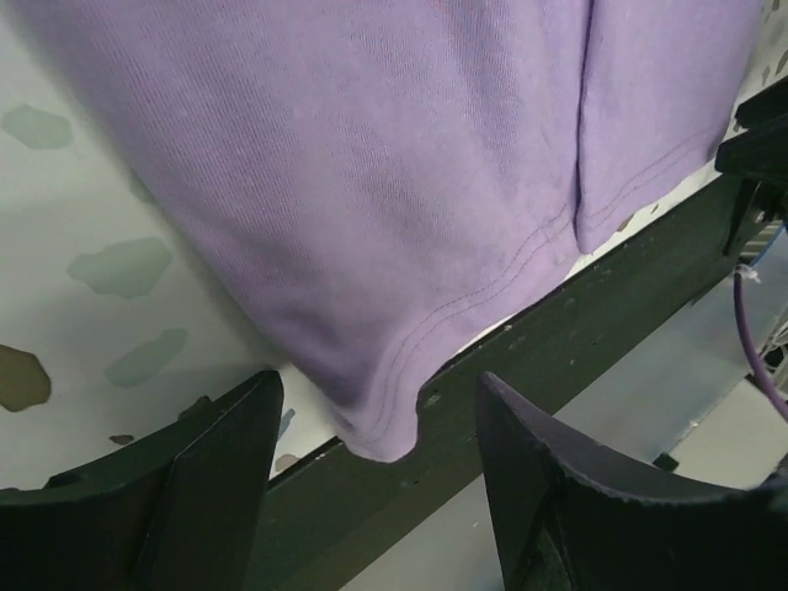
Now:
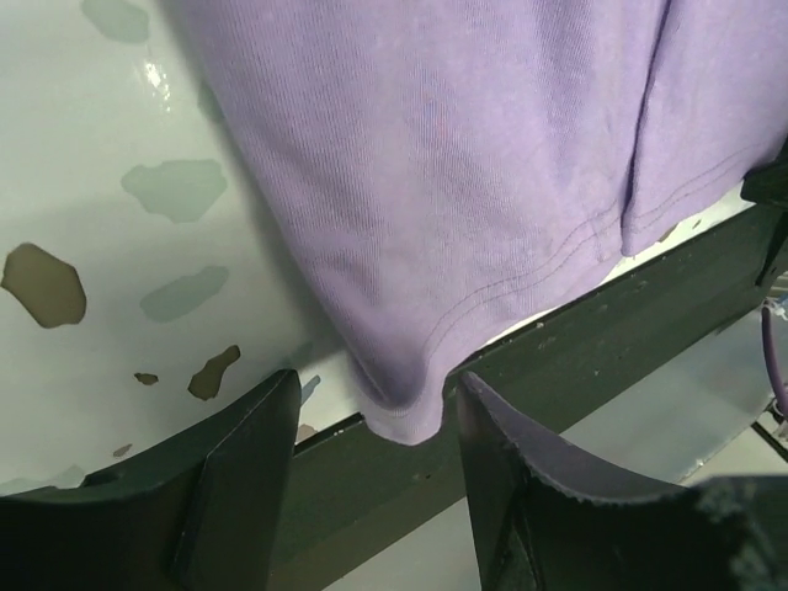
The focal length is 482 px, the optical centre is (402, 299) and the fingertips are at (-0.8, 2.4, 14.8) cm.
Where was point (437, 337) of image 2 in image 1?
[403, 359]
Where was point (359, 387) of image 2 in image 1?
[332, 417]
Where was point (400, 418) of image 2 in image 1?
[375, 438]
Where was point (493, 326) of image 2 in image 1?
[458, 339]
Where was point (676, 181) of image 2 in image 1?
[624, 177]
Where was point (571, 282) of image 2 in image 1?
[531, 288]
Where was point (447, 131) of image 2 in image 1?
[381, 175]
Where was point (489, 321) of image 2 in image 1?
[454, 335]
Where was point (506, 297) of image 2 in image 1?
[467, 312]
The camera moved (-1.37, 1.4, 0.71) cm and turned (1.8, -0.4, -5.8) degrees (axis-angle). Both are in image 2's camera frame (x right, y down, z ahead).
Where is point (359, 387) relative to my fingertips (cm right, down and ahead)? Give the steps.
Same point in image 1: (332, 417)
Lens distortion: small
Corrected for the turn = (332, 417) rotated by (-1.8, 0.4, 5.8) degrees = (322, 425)
Parallax in y = 425 - 387 = 38 px
Pixels from centre = 425 - 299 = 126 px
Depth = (focal length × move down - pixels from centre × move ahead) / parallax = (482 × 1.4 - 126 × 0.71) / 38 = (674.8 - 89.46) / 38 = 585.34 / 38 = 15.4 cm
Right of the camera = (x - centre x) × depth / focal length = (359 - 402) × 15.4 / 482 = -1.4 cm
Down from the camera = (y - centre y) × depth / focal length = (387 - 299) × 15.4 / 482 = 2.8 cm
From the fingertips = (right, down, depth) - fingertips = (-1.4, 2.8, 15.4) - (-0.8, 2.4, 14.8) = (-0.6, 0.4, 0.6) cm
Between the fingers? yes
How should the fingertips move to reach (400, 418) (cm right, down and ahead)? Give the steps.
Same point in image 1: (375, 438)
Lens distortion: small
Corrected for the turn = (375, 438) rotated by (-1.8, 0.4, 5.8) degrees = (363, 451)
Parallax in x = 363 - 400 = -37 px
Pixels from centre = 363 - 402 = -39 px
Depth = (focal length × move right - pixels from centre × move ahead) / parallax = (482 × (-1.37) - (-39) × 0.71) / (-37) = (-660.34 - (-27.69)) / (-37) = -632.65 / (-37) = 17.1 cm
Right of the camera = (x - centre x) × depth / focal length = (400 - 402) × 17.1 / 482 = -0.1 cm
Down from the camera = (y - centre y) × depth / focal length = (418 - 299) × 17.1 / 482 = 4.2 cm
From the fingertips = (right, down, depth) - fingertips = (-0.1, 4.2, 17.1) - (-0.8, 2.4, 14.8) = (0.7, 1.8, 2.3) cm
Between the fingers? no
